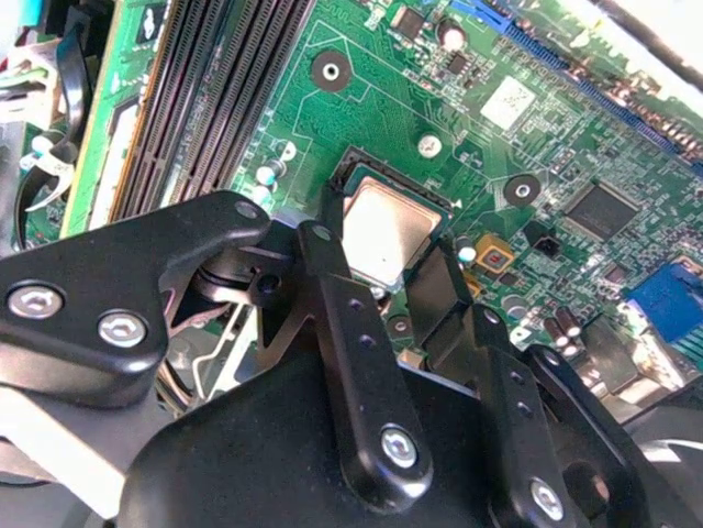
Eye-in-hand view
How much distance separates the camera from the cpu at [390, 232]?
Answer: 152mm
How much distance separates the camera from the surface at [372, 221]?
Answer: 150mm
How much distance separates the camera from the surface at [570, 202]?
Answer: 151mm
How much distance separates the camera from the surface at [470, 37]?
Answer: 123mm
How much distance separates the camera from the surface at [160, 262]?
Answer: 80mm
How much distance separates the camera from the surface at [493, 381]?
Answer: 92mm
